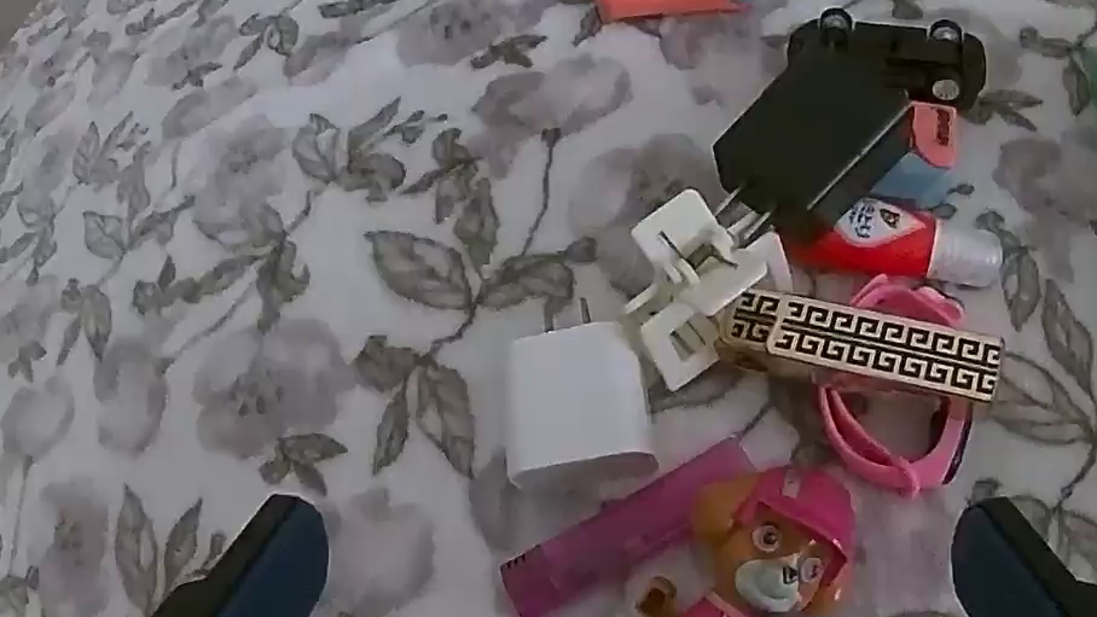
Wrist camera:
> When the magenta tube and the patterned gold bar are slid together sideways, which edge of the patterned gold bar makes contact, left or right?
Left.
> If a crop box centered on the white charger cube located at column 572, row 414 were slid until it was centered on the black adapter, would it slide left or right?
Right.
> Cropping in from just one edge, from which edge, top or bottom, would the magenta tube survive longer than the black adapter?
Top.
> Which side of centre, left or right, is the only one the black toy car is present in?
Right.
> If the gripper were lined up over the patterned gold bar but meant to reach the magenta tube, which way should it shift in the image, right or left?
Left.
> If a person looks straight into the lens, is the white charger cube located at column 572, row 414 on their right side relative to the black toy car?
Yes.
